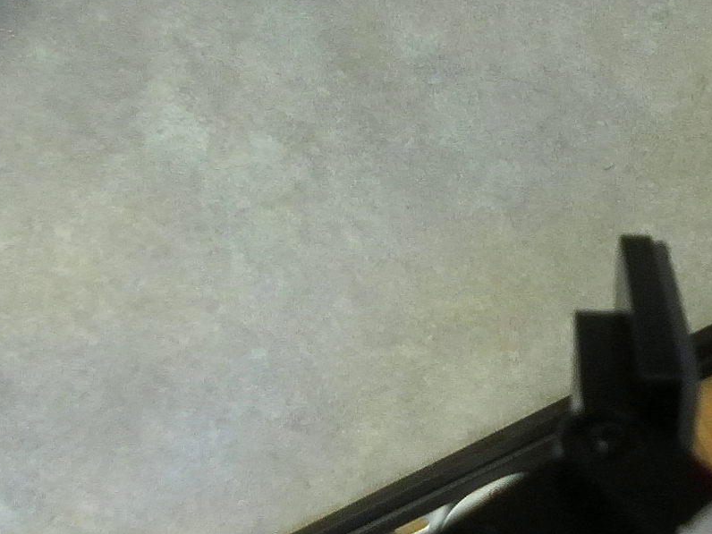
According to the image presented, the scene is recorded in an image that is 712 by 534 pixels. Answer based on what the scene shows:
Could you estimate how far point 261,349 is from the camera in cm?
47.8

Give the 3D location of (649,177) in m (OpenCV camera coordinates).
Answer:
(0.134, -0.041, 0.418)

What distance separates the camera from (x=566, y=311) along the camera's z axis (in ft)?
1.484

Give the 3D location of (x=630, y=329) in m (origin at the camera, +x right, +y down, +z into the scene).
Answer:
(0.035, 0.008, 0.120)

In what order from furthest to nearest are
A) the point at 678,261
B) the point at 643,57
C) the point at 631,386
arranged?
the point at 678,261 > the point at 643,57 > the point at 631,386

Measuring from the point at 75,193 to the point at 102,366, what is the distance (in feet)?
0.297

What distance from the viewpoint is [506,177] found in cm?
42.6

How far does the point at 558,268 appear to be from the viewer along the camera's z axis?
0.443m

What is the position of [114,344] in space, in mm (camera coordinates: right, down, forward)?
(-114, 37, 485)

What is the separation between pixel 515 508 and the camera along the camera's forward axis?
0.102 metres

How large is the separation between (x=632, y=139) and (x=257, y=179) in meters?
0.171

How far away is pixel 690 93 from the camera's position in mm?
399

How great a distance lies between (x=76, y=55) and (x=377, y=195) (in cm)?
14.1

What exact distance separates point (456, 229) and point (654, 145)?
0.099 metres

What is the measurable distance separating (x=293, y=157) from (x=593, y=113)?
0.136 m

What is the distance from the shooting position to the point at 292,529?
52.7 centimetres

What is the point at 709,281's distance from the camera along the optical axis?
438 millimetres

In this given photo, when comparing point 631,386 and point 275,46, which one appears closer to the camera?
point 631,386

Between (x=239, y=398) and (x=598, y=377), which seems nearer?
(x=598, y=377)

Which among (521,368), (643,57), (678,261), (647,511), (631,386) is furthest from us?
(521,368)

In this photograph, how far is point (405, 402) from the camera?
1.588ft

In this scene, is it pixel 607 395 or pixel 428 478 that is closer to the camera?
pixel 607 395

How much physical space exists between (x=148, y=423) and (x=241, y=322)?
0.077 meters
